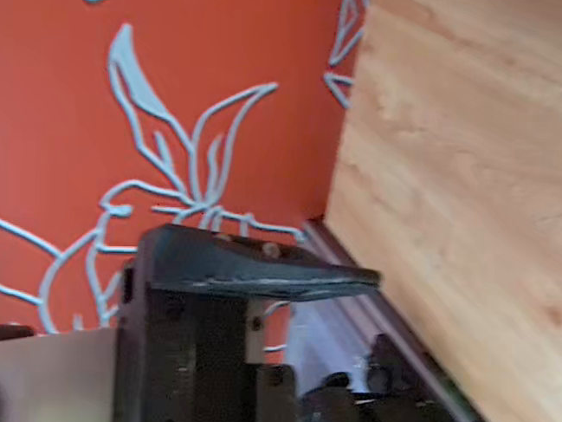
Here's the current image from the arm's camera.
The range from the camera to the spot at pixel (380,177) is 61.7 centimetres.
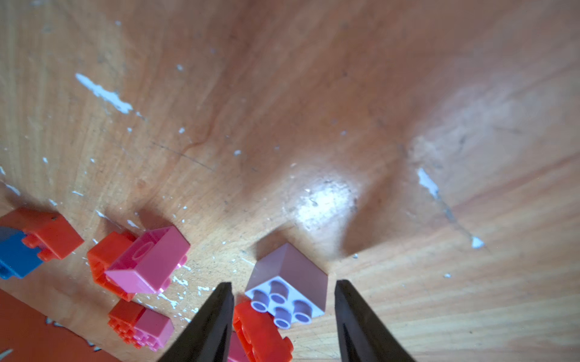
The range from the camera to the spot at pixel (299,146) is 8.1 centimetres.
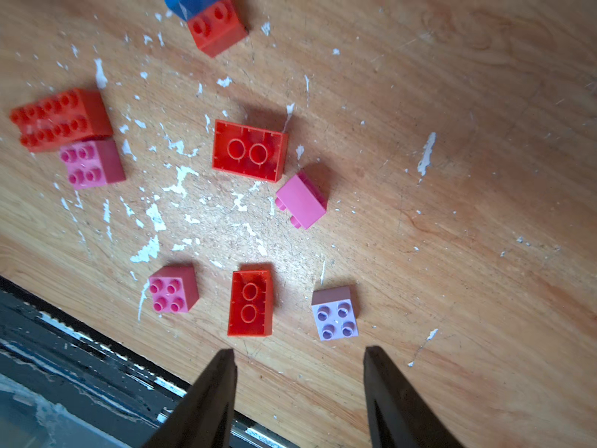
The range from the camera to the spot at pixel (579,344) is 20.0 centimetres.
